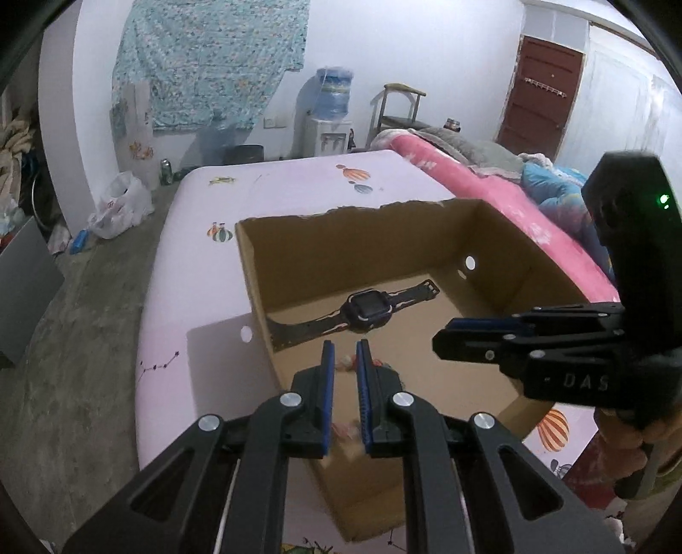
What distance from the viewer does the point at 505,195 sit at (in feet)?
1.878

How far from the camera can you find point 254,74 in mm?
1285

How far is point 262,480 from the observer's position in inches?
1.87

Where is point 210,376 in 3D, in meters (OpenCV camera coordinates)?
(-0.126, 0.086, 0.220)

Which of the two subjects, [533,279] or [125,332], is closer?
[533,279]

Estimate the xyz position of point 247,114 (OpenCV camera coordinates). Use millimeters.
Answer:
(-663, -1218, 1481)

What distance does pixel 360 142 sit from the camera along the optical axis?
1986mm

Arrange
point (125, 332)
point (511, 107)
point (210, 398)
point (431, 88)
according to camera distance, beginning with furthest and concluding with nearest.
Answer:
point (511, 107), point (431, 88), point (125, 332), point (210, 398)

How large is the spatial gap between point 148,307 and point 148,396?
0.395 ft

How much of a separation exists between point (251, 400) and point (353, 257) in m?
0.178

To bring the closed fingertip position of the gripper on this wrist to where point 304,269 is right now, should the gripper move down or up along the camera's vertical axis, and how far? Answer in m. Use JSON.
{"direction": "up", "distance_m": 0.052}

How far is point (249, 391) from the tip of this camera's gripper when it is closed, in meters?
0.137

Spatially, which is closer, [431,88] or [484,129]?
[431,88]

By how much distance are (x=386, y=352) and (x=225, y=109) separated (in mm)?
1922

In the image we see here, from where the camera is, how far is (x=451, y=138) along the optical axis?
709mm

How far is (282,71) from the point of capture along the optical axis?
1336 mm

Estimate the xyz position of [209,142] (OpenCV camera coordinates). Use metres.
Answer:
(-0.924, -1.007, 1.459)

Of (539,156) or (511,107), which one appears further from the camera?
(511,107)

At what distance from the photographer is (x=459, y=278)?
0.367 meters

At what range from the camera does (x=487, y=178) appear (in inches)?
24.85

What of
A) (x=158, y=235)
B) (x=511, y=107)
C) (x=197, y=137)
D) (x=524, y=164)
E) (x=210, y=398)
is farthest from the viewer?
(x=511, y=107)

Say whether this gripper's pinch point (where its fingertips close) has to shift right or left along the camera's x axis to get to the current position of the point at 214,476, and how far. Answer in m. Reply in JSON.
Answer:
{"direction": "left", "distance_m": 0.035}

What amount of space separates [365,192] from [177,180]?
167.7cm

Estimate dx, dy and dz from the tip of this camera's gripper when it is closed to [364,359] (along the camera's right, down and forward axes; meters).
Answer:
(0.010, -0.005, -0.026)

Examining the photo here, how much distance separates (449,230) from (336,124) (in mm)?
1699

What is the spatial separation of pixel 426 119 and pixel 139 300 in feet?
8.413

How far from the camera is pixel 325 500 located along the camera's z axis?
16.0 centimetres
